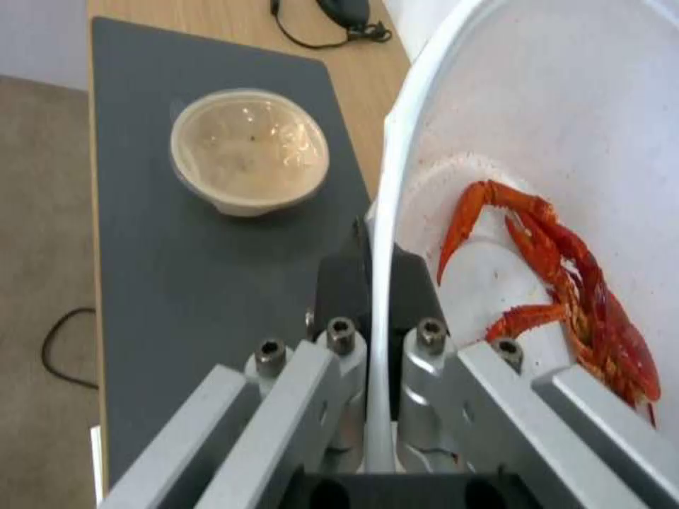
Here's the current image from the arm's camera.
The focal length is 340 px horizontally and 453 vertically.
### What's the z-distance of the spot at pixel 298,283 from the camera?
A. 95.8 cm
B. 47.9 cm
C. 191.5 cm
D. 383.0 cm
B

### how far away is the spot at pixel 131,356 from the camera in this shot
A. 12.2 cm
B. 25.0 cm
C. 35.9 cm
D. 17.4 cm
C

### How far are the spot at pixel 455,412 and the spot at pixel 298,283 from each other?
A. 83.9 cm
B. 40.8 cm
B

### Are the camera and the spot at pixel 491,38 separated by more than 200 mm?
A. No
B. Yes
A

